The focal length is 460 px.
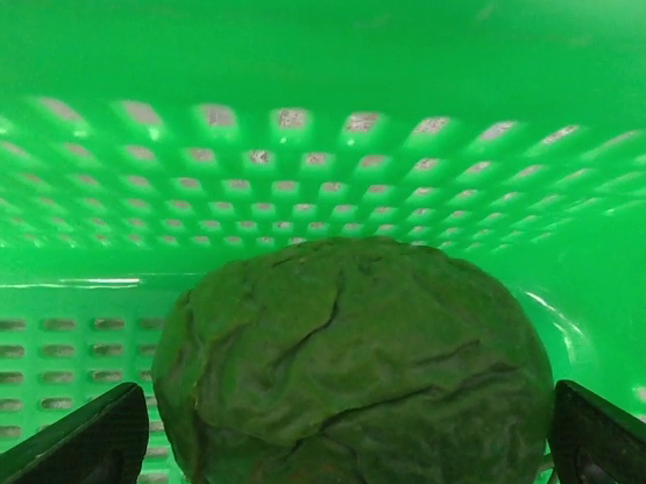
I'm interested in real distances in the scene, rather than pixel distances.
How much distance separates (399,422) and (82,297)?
0.086 meters

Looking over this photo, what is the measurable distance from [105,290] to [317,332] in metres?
0.064

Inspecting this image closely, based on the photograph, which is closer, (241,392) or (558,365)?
(241,392)

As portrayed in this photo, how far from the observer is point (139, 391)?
9.4cm

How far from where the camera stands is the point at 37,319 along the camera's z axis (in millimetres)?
116

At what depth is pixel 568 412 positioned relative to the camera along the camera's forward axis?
0.085 m

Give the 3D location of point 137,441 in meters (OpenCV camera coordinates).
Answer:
(-0.038, 0.041, 0.093)

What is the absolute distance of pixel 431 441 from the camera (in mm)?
77

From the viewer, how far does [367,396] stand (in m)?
0.078

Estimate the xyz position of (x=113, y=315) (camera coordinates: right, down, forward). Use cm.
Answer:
(-5.3, 1.9, 11.7)

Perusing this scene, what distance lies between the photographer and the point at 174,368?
0.087 m

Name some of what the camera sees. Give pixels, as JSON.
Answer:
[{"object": "green basket", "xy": [333, 31]}]

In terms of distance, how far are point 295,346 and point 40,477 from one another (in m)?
0.042

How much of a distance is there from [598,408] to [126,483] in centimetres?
8.8

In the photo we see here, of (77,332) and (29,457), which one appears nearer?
(29,457)

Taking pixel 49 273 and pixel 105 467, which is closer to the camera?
pixel 105 467

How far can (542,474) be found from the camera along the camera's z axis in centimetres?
12.7

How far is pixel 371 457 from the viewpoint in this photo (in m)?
0.076
